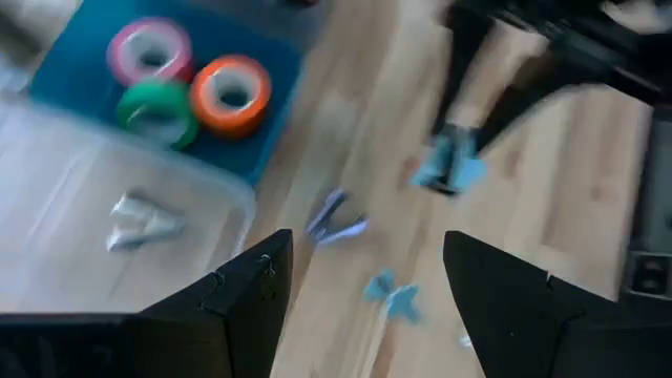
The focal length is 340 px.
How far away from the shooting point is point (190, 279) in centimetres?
30.9

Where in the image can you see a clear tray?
[63,168]

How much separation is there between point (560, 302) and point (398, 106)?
12.74 inches

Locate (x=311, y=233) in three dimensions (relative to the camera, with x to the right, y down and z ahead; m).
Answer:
(-0.026, 0.039, 0.322)

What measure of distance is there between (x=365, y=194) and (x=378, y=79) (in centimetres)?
12.8

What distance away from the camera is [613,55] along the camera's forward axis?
6.20 inches

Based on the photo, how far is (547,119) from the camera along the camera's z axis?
38.5 centimetres

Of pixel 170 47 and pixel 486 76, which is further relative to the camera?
pixel 486 76

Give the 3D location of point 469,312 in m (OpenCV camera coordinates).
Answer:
(0.034, 0.032, 0.089)

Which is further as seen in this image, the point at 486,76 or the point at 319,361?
the point at 486,76

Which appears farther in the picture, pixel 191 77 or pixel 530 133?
pixel 530 133

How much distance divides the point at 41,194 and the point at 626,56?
0.438 meters

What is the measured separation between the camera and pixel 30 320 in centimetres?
3.6

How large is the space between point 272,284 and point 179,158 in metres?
0.233

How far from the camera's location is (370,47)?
14.69 inches

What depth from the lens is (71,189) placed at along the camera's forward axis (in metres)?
0.309

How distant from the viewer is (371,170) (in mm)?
348

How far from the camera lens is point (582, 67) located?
157 millimetres
